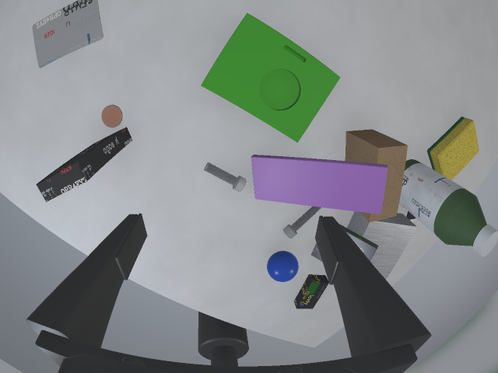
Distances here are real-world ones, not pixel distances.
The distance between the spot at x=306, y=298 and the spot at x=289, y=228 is 0.131 m.
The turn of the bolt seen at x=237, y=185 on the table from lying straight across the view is 33°.
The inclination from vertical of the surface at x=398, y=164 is 90°.
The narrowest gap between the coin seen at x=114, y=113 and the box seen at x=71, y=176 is 0.005 m.
